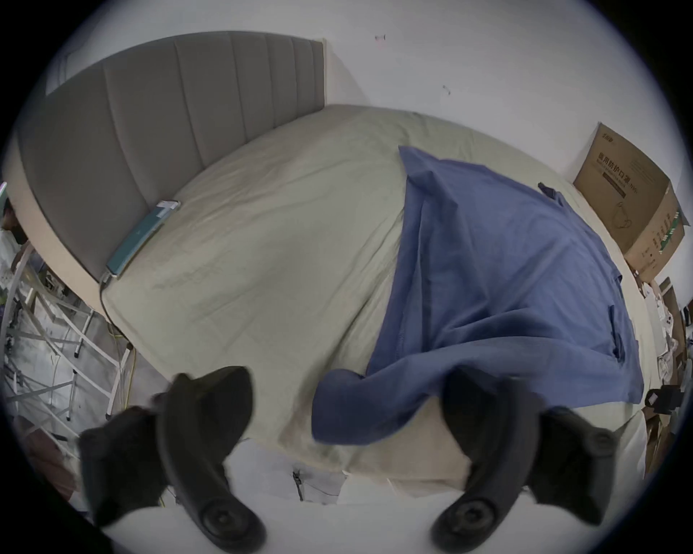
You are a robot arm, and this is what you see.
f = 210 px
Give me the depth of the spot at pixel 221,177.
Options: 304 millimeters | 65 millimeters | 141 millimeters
304 millimeters
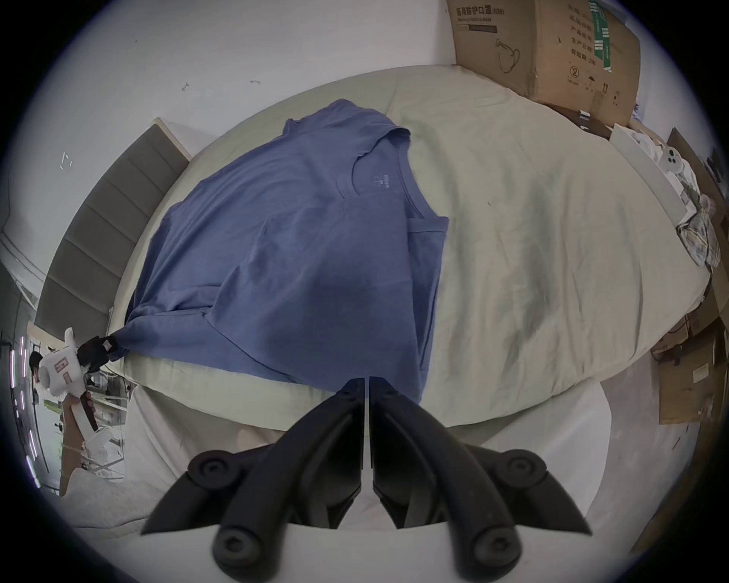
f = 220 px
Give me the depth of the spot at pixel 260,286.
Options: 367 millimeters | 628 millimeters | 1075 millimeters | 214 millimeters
214 millimeters
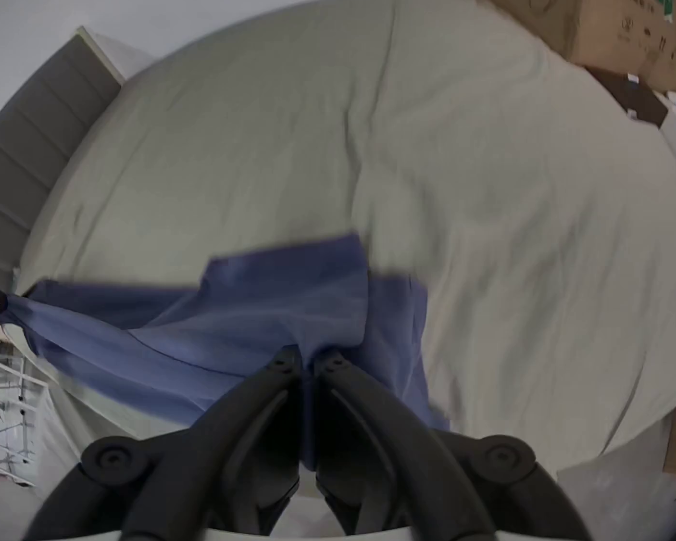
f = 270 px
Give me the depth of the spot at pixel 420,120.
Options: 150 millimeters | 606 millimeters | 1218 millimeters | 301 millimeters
301 millimeters
